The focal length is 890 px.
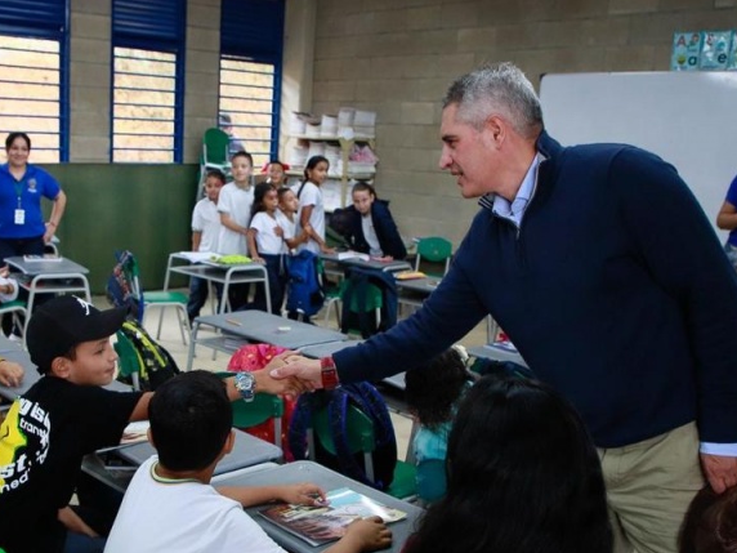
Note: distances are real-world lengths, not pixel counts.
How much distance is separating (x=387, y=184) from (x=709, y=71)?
3258 millimetres

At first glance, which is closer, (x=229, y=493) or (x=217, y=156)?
(x=229, y=493)

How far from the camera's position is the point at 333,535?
1.76m

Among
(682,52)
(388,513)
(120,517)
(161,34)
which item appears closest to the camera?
(120,517)

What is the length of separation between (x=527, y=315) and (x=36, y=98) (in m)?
7.16

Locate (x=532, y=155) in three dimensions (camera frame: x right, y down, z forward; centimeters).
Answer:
(32, -24, 182)

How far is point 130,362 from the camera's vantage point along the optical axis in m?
3.46

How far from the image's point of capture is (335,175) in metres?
9.05

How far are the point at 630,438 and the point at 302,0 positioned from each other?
862 cm

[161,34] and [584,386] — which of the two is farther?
[161,34]

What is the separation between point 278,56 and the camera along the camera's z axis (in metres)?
9.82

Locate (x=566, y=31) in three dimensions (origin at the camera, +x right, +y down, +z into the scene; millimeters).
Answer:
(1605, -2003, 7646)

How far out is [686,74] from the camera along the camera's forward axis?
6964 mm

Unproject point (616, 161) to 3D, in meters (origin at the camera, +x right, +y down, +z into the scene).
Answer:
(0.45, -0.21, 1.71)

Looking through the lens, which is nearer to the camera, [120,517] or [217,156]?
[120,517]

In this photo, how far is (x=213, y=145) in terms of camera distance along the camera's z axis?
29.4 ft

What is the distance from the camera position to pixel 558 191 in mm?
1774

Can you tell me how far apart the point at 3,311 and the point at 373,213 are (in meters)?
3.10

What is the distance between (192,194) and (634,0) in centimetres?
431

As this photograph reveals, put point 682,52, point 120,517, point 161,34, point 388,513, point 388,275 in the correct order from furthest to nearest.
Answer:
point 161,34 > point 682,52 > point 388,275 > point 388,513 > point 120,517

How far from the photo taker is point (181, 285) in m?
9.09

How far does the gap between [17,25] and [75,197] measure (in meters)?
1.58

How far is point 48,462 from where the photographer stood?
202 centimetres
